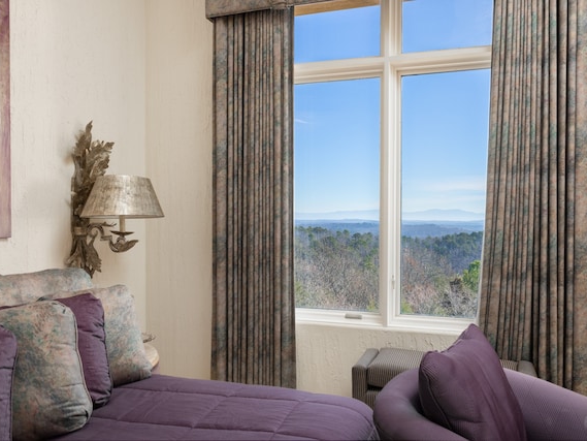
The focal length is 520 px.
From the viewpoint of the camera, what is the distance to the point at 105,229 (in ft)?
9.84

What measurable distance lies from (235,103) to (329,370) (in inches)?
66.7

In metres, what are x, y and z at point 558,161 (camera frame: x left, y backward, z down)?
(-1.33, -2.60, -0.29)

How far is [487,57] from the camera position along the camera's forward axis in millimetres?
2859

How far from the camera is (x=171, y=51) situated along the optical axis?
3377mm

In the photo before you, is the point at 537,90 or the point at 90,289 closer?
the point at 90,289

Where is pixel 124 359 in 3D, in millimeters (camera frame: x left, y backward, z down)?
(658, -2012, 542)

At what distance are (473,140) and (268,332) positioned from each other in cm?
161

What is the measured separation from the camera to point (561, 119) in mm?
2584

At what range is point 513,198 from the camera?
2.67m

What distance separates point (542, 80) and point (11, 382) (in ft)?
8.65

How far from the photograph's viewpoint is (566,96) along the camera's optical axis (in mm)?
2584

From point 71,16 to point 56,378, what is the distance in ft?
6.55

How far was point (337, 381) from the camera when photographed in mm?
3048

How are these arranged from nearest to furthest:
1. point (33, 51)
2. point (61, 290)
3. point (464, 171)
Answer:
point (61, 290) → point (33, 51) → point (464, 171)

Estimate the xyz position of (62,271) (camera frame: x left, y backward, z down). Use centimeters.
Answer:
(95, -213, 21)

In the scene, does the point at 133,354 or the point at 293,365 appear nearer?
the point at 133,354

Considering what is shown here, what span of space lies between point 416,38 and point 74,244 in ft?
7.34

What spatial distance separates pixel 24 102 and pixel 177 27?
1281 mm

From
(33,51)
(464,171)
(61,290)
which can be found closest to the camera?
(61,290)

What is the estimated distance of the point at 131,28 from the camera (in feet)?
10.7

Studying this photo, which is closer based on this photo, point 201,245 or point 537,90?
point 537,90

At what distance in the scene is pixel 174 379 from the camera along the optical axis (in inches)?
83.7
